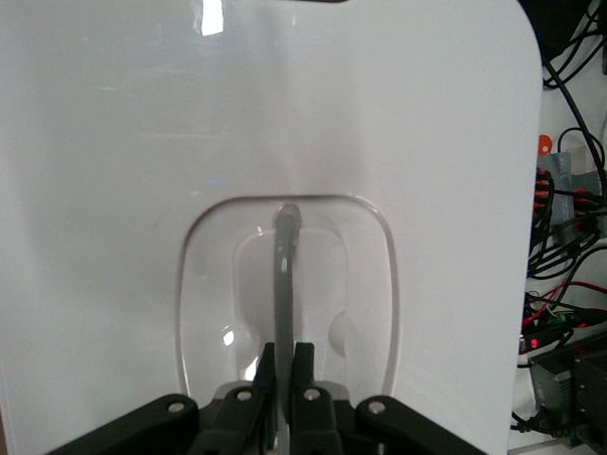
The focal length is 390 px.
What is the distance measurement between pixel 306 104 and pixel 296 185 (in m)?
0.032

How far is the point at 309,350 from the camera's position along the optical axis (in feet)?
0.495

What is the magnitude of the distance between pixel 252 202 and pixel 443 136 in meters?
0.084

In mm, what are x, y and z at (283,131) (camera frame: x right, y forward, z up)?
(-8, 155, 38)

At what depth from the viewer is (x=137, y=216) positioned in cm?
15.7

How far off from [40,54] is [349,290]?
146 millimetres

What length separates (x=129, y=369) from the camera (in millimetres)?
166

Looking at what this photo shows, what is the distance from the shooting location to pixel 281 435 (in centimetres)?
13.1

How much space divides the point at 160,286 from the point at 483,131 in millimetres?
151

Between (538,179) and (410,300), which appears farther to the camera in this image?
(538,179)

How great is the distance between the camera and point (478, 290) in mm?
176

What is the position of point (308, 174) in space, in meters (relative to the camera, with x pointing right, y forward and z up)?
(0.002, 0.159, 0.021)

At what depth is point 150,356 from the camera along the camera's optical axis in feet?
0.548

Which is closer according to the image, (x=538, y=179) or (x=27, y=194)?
(x=27, y=194)

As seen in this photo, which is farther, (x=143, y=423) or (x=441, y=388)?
(x=441, y=388)

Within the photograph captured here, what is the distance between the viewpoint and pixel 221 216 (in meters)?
0.161

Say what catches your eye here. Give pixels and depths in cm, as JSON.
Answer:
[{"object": "lid", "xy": [119, 136], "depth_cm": 15.1}]

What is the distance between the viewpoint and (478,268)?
0.573 feet
